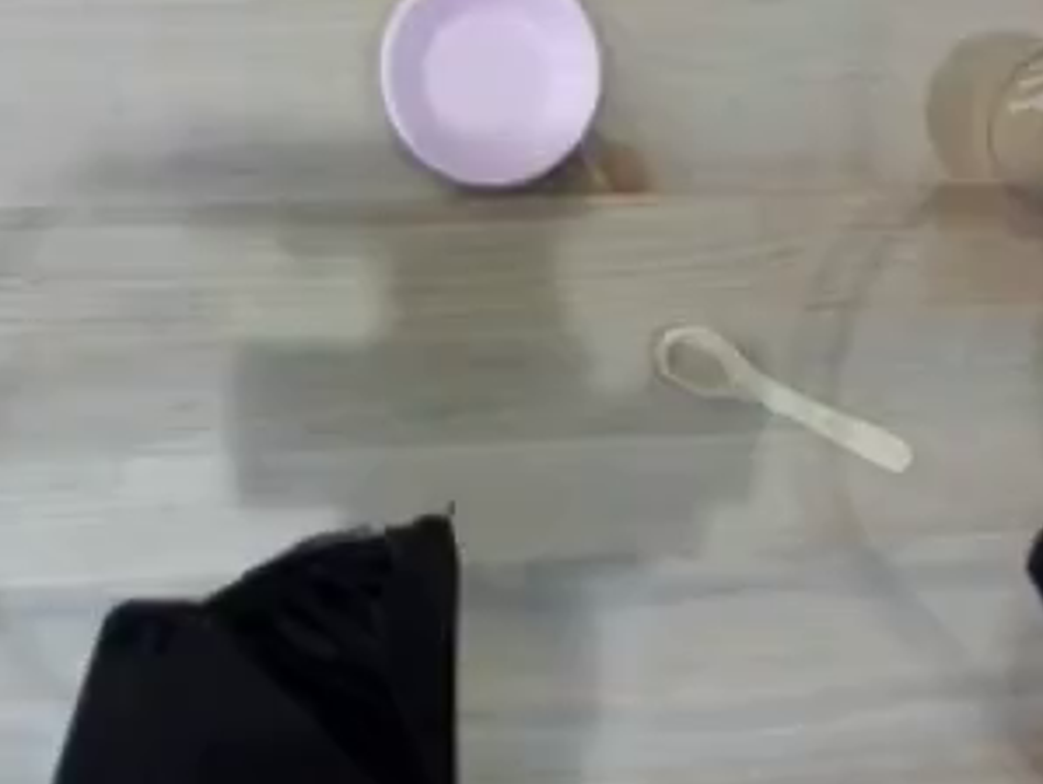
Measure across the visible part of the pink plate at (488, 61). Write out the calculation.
Real size ~ 7.9 cm
Opposite edges: (379, 73), (600, 73)
Size in the image = 600 - 379 = 221 px
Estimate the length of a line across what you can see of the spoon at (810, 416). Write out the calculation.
Real size ~ 11.4 cm
Opposite edges: (655, 339), (909, 465)
Size in the image = sqrt((909 - 655)**2 + (465 - 339)**2) = 284 px
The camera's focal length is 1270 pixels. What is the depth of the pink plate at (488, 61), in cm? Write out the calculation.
Depth = focal length * real size / size in the image = 1270 * 7.9 / 221 = 45.4 cm
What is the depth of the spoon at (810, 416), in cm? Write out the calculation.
Depth = focal length * real size / size in the image = 1270 * 11.4 / 284 = 51.0 cm
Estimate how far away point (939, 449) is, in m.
0.502
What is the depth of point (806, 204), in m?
0.482
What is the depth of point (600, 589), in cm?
49.4
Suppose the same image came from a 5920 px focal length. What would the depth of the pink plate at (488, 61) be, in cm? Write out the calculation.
Depth = focal length * real size / size in the image = 5920 * 7.9 / 221 = 211.6 cm
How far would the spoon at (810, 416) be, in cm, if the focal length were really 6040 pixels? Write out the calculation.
Depth = focal length * real size / size in the image = 6040 * 11.4 / 284 = 242.5 cm
